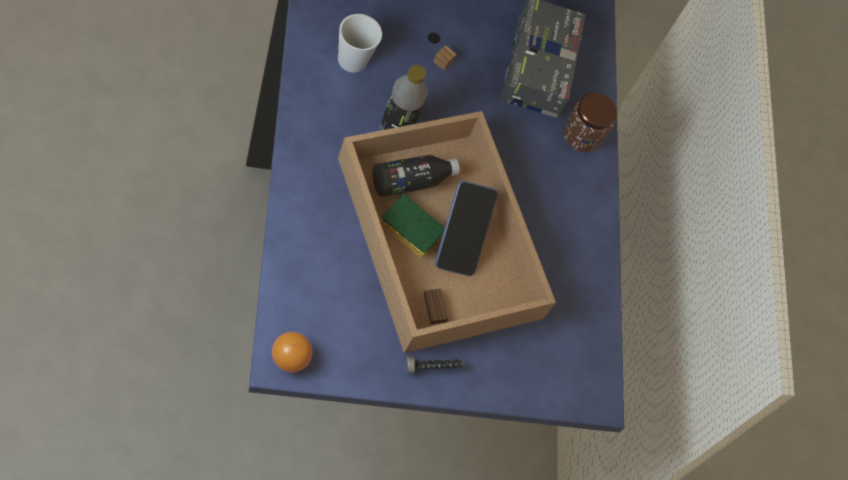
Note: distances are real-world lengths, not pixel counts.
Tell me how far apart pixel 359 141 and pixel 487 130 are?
0.765 feet

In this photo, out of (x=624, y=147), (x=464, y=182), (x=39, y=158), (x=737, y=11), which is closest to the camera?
(x=464, y=182)

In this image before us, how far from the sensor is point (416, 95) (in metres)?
2.37

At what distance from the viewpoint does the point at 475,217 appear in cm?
238.5

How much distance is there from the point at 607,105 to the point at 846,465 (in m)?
1.44

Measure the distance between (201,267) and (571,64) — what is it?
1.18 meters

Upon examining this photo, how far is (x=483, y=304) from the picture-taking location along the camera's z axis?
7.847ft

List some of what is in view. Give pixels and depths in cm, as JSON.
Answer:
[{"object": "bottle", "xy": [405, 99], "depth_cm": 237.5}, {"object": "cup", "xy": [357, 41], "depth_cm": 254.3}]

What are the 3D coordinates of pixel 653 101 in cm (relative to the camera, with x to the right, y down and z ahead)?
(48.8, -29.4, 294.4)

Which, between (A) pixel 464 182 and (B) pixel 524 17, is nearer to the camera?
(A) pixel 464 182

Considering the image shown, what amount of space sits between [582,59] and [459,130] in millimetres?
330

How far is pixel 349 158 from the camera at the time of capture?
94.10 inches

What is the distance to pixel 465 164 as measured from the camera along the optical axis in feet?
8.21

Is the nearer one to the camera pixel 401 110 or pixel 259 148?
pixel 401 110

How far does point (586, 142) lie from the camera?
2532 mm

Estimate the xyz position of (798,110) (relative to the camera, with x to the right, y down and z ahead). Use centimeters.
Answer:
(105.6, -36.5, 390.3)

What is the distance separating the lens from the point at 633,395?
9.278 ft

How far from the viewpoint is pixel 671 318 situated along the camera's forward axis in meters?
2.67
